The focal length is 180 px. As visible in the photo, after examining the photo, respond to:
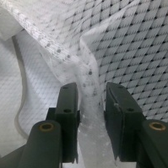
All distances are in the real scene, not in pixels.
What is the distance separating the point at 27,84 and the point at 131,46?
0.14 meters

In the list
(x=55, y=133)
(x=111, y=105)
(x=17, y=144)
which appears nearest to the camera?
(x=55, y=133)

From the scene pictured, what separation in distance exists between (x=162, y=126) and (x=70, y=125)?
0.04 metres

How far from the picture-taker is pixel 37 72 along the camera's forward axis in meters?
0.23

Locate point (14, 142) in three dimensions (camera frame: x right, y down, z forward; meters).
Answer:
(-0.081, 0.068, 0.209)

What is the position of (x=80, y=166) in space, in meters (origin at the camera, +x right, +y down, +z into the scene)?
(-0.004, 0.085, 0.186)

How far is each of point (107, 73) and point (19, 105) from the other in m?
0.13

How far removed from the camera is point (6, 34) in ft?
0.74

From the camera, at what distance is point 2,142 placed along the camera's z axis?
0.21m

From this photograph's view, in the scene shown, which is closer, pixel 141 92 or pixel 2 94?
pixel 141 92

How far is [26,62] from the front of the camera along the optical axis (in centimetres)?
23.9

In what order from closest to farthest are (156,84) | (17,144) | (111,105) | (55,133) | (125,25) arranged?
(55,133)
(111,105)
(125,25)
(156,84)
(17,144)

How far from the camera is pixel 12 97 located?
228 mm

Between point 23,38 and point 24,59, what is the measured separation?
3.2cm

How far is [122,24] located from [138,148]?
9.4cm

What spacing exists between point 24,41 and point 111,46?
149 millimetres

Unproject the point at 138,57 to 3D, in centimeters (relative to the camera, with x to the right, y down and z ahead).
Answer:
(4.3, -2.1, 14.8)

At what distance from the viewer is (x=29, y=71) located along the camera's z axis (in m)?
0.23

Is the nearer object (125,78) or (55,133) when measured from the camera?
(55,133)

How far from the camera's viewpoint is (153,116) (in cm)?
17.2

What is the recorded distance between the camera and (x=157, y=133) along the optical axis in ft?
0.22

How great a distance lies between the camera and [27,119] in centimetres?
21.5

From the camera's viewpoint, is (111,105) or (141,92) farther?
(141,92)
